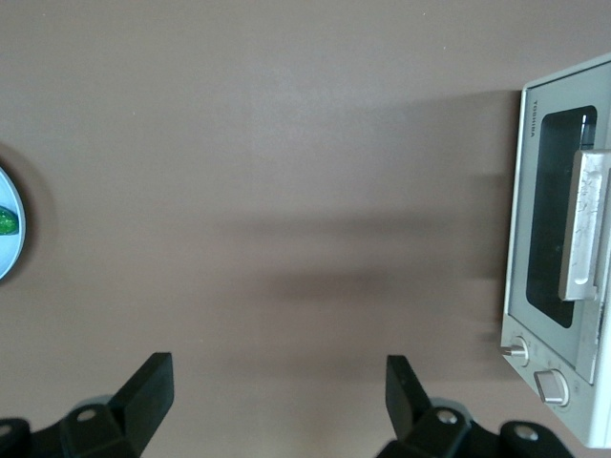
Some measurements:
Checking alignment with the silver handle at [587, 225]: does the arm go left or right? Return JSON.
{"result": "right"}
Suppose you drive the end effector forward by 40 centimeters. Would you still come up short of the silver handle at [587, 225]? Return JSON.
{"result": false}
